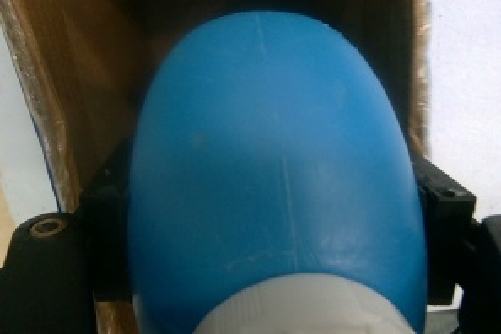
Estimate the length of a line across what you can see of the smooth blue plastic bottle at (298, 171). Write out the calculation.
Real size ≈ 5.7 cm
Opposite edges: (131, 173), (410, 171)
Size in the image = √((410 − 131)² + (173 − 171)²) = 279 px
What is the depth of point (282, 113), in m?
0.071
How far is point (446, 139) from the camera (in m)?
0.264
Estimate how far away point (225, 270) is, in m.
0.062
